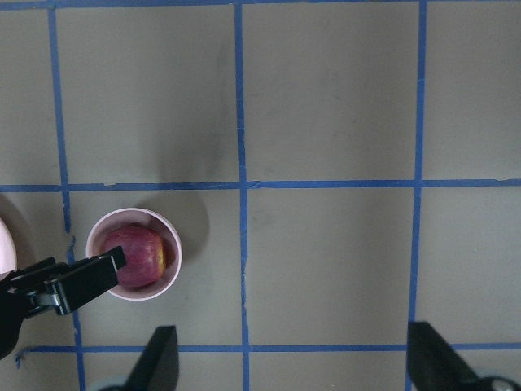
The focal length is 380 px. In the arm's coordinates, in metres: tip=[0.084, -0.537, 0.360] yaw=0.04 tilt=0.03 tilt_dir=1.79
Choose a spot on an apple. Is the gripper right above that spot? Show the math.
Apple: pixel (136, 256)
Spot straight below the gripper: (274, 219)
Error right in the picture: about -0.171 m
Error up in the picture: about -0.033 m
Picture right, in the arm's axes = (cos(yaw), sin(yaw)) = (cos(0.04), sin(0.04)) = (0.999, 0.040)
Picture up, in the arm's axes = (-sin(yaw), cos(yaw)) = (-0.040, 0.999)
Move = error right * picture right + error up * picture up = -0.171 * (0.999, 0.040) + (-0.033) * (-0.040, 0.999) = (-0.170, -0.040) m
New position = tip + move = (0.084, -0.537) + (-0.170, -0.040) = (-0.086, -0.577) m
Length of the move = sqrt((-0.170)^2 + (-0.040)^2) = 0.175 m
Lined up (within 0.02 m)? 0.175 >= 0.02, so no
